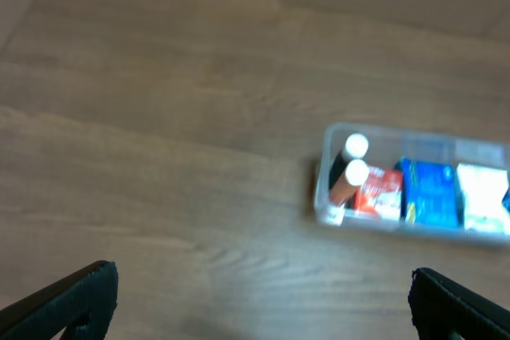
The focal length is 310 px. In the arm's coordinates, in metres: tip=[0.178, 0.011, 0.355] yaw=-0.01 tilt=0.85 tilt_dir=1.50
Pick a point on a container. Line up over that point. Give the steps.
Container: pixel (395, 143)
Where the gripper would land: (243, 294)
Offset right in the image ≈ 0.219 m
Offset up in the image ≈ 0.211 m
Image right, in the arm's axes = (cos(yaw), sin(yaw)) = (cos(-0.01), sin(-0.01)) = (1.000, -0.010)
Image up, in the arm's axes = (-sin(yaw), cos(yaw)) = (0.010, 1.000)
Move = offset right × image right + offset up × image up = 0.219 × (1.000, -0.010) + 0.211 × (0.010, 1.000) = (0.221, 0.209) m
New position = tip + move = (0.178, 0.011) + (0.221, 0.209) = (0.399, 0.220) m
Distance to move = √(0.221² + 0.209²) = 0.304 m
Lined up before the move (within 0.02 m)? 0.304 ≥ 0.02, so no
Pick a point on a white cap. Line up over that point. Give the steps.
White cap: pixel (357, 171)
Where the gripper would land: (243, 294)
Offset right in the image ≈ 0.128 m
Offset up in the image ≈ 0.134 m
Image right, in the arm's axes = (cos(yaw), sin(yaw)) = (cos(-0.01), sin(-0.01)) = (1.000, -0.010)
Image up, in the arm's axes = (-sin(yaw), cos(yaw)) = (0.010, 1.000)
Move = offset right × image right + offset up × image up = 0.128 × (1.000, -0.010) + 0.134 × (0.010, 1.000) = (0.129, 0.133) m
New position = tip + move = (0.178, 0.011) + (0.129, 0.133) = (0.307, 0.144) m
Distance to move = √(0.129² + 0.133²) = 0.185 m
Lined up before the move (within 0.02 m)? 0.185 ≥ 0.02, so no
